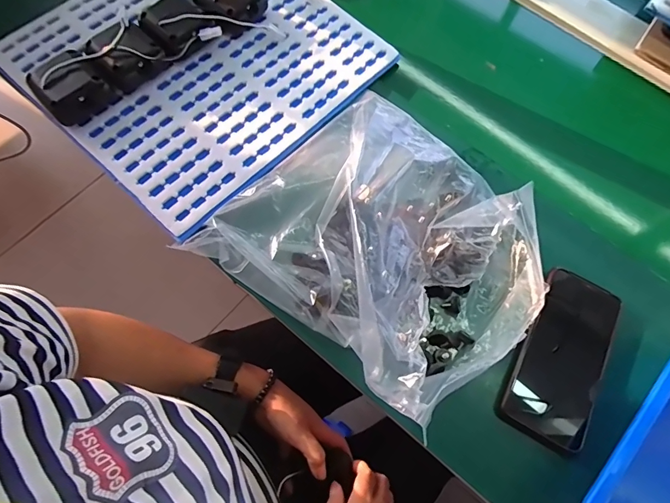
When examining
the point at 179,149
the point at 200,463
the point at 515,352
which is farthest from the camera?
the point at 179,149

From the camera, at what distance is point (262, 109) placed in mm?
458

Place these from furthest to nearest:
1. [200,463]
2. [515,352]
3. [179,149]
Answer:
[179,149], [515,352], [200,463]

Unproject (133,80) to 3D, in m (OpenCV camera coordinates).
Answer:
(-0.223, -0.188, 0.448)

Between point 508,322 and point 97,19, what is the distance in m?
0.57

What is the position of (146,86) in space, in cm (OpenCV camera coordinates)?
(-21.2, -18.5, 45.8)

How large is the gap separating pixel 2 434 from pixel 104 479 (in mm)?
56

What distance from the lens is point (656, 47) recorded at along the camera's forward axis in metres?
0.54

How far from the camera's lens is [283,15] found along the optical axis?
0.51m

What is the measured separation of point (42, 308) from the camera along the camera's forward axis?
1.100ft

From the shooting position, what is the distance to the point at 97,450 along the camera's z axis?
227mm

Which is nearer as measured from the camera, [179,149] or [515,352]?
[515,352]

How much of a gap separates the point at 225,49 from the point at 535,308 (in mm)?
447

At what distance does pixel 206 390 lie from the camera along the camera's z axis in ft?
1.44

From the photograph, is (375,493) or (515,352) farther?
(375,493)

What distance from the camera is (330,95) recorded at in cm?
47.4

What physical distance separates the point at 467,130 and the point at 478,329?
24.3 cm

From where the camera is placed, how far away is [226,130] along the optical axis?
44.5 cm

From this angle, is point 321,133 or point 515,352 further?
point 321,133

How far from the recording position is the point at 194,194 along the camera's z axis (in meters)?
0.42

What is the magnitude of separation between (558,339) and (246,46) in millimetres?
750

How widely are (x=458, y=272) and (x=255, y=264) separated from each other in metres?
0.20

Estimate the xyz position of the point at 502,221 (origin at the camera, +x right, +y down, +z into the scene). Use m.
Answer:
(0.157, -0.029, 0.382)
